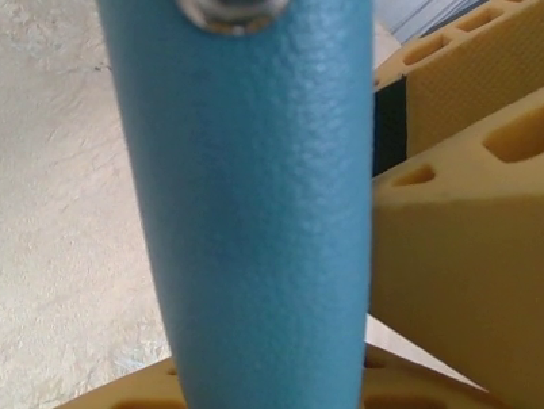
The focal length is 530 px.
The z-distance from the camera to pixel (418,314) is 6.9 centimeters.
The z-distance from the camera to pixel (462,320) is 6.4 centimeters.
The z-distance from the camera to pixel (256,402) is 5.1 centimeters.
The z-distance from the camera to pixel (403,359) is 8.4 centimeters.
